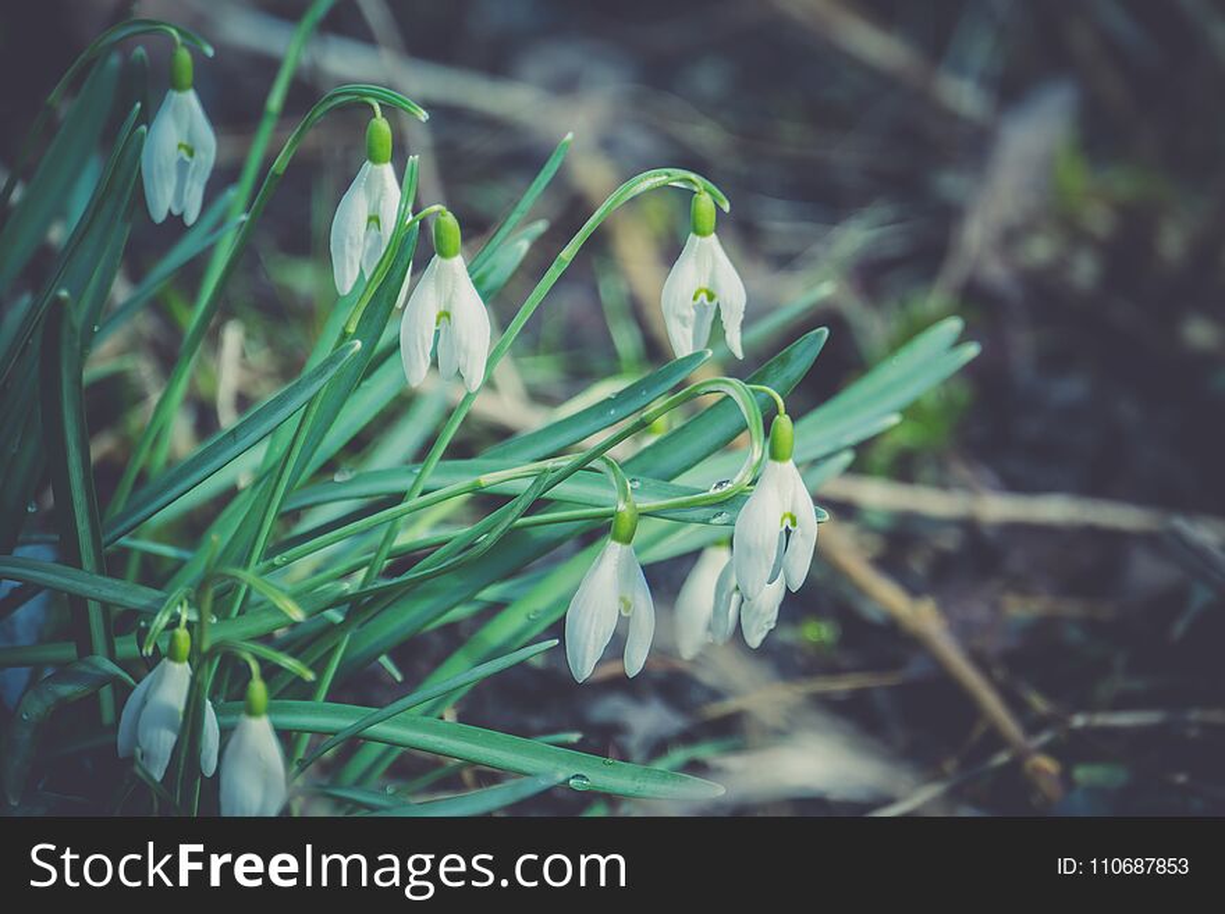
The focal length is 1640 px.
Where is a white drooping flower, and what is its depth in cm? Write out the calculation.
Pixel: (776, 522)
Edge pixels: (742, 612), (789, 419)
Size in the image = √((789 - 742)² + (612 - 419)²) = 199 px
Actual size ≈ 3.0 cm
Depth = focal length · actual size / size in the image = 1640 · 3.0 / 199 = 24.7 cm
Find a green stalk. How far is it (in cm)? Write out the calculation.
Pixel: (226, 267)
Edge pixels: (109, 509), (359, 84)
Size in the image = √((359 - 109)² + (509 - 84)²) = 493 px
Actual size ≈ 9.2 cm
Depth = focal length · actual size / size in the image = 1640 · 9.2 / 493 = 30.6 cm
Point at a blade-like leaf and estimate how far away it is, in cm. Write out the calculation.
Pixel: (485, 747)
Edge pixels: (222, 706), (718, 793)
Size in the image = √((718 - 222)² + (793 - 706)²) = 504 px
Actual size ≈ 8.3 cm
Depth = focal length · actual size / size in the image = 1640 · 8.3 / 504 = 27.0 cm
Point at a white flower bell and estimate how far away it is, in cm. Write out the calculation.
Pixel: (446, 315)
Edge pixels: (446, 210), (446, 377)
Size in the image = 377 - 210 = 167 px
Actual size ≈ 2.6 cm
Depth = focal length · actual size / size in the image = 1640 · 2.6 / 167 = 25.5 cm
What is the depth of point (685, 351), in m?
0.275
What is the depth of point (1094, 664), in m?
0.384
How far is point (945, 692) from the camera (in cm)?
37.5
